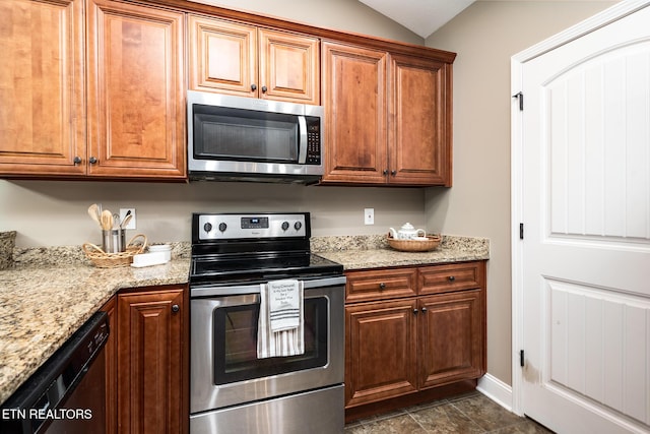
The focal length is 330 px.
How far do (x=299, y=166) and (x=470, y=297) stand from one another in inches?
54.3

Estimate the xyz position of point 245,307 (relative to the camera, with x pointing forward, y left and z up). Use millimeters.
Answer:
(1557, 379, -429)

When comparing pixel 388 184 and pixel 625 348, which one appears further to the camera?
pixel 388 184

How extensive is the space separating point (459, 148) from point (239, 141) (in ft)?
5.05

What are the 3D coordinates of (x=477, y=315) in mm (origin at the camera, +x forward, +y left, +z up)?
(2143, -999, -644)

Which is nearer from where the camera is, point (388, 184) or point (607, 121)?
point (607, 121)

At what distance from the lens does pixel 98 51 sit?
5.37 ft

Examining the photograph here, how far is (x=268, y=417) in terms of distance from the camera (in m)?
1.60

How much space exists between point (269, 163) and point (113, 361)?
119cm

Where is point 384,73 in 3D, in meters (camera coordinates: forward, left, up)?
(2.18, -0.40, 0.95)

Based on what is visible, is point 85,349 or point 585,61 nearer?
point 85,349

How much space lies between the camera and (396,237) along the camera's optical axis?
230cm

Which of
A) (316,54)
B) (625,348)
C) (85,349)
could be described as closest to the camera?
(85,349)

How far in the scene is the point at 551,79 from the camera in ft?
5.77

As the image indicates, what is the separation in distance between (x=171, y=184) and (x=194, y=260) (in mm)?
532

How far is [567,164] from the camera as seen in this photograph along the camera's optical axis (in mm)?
1688

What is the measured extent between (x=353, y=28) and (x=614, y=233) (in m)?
2.10

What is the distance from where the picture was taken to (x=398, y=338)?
6.30 feet

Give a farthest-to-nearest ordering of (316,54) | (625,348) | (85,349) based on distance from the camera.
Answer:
(316,54), (625,348), (85,349)

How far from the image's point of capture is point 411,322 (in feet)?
6.40

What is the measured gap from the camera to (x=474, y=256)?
2.11 m

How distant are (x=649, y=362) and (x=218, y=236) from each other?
2184mm

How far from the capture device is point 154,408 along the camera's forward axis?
1456mm
